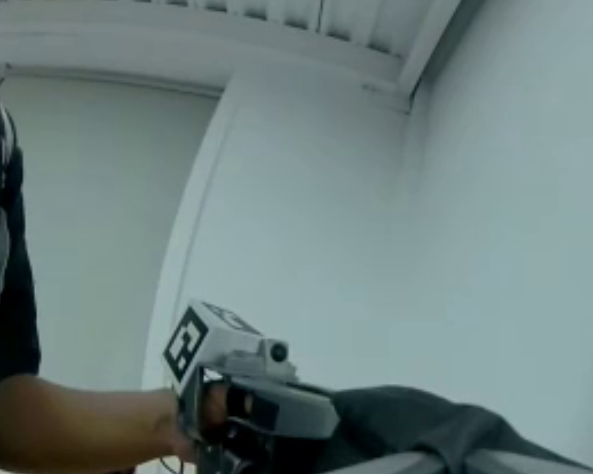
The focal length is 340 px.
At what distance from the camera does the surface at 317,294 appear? The depth is 61.1 in.
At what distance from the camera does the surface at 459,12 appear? The depth is 57.7 in.
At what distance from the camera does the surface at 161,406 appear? The depth is 12.8 in.
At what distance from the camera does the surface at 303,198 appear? The depth is 66.7 in.
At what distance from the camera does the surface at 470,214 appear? The depth is 35.2 in.
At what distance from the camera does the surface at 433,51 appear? The depth is 64.5 in.
